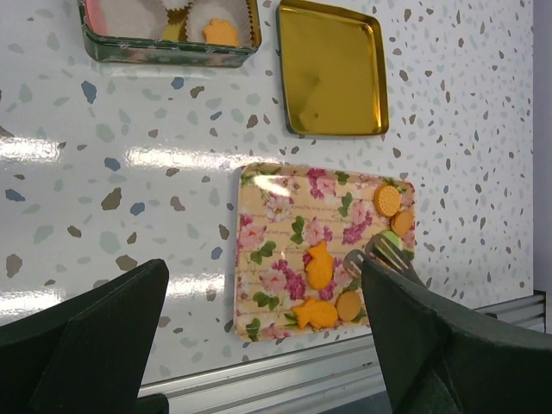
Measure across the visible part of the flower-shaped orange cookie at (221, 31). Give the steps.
Real span ≈ 3.7 cm
Edges: (204, 30), (236, 33)
Span in the image = √((236 - 204)² + (33 - 30)²) = 32 px
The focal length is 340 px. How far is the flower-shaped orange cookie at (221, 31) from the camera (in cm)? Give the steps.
Depth = focal length × real span / span in the image = 340 × 3.7 / 32 = 39.3 cm
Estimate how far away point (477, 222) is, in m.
0.635
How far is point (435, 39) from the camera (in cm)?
57.9
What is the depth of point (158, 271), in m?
0.137
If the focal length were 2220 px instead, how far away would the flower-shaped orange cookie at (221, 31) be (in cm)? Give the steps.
Depth = focal length × real span / span in the image = 2220 × 3.7 / 32 = 256.7 cm
